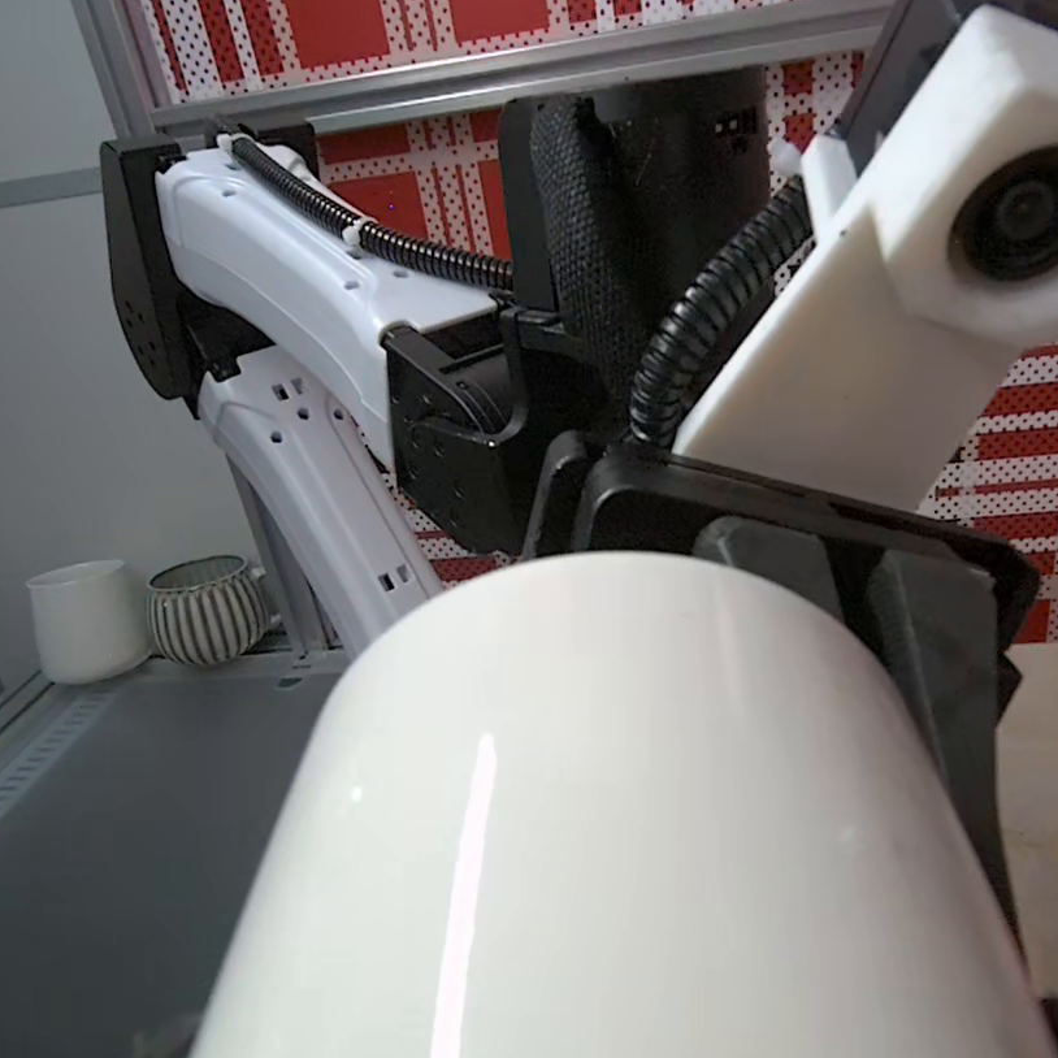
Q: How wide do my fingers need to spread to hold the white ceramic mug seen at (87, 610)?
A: 0.097 m.
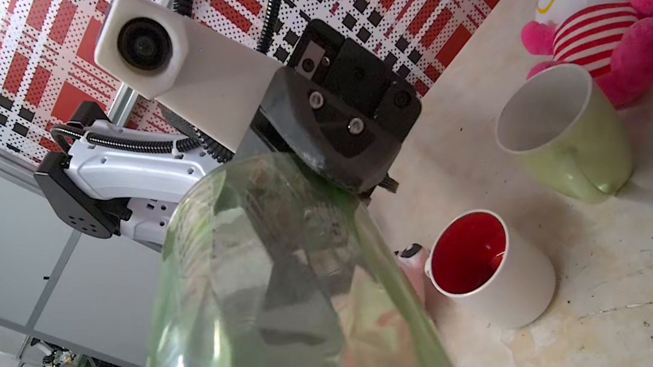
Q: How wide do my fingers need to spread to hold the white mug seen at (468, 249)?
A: 0.072 m.
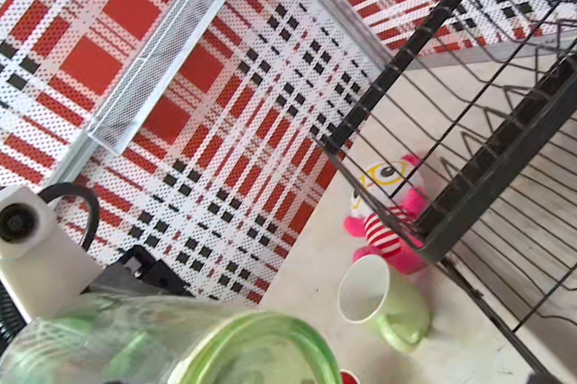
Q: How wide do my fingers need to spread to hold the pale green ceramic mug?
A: 0.070 m.
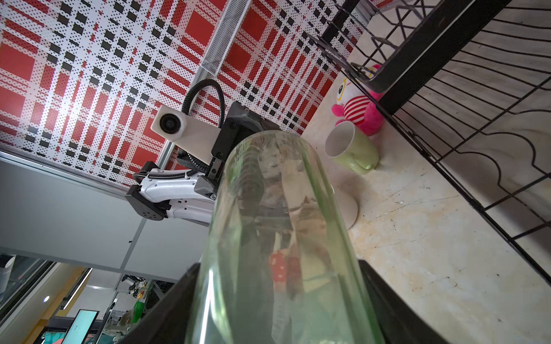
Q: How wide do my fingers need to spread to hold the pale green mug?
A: 0.075 m.
